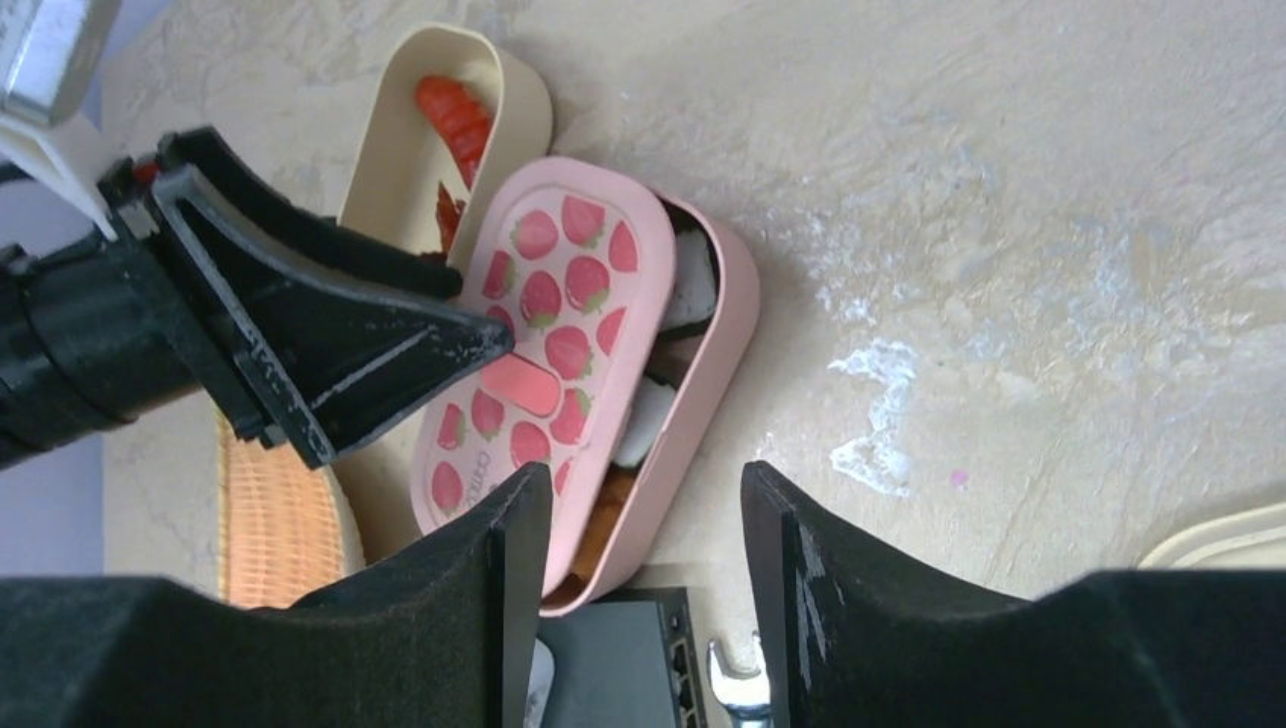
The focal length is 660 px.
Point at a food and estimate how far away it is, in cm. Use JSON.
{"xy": [654, 395], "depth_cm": 26.8}
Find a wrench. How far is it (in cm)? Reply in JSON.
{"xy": [739, 689], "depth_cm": 27.5}
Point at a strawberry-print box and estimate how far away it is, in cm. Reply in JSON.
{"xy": [569, 276], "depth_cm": 26.8}
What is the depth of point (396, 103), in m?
0.364
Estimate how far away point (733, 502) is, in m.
0.286
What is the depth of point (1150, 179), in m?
0.211
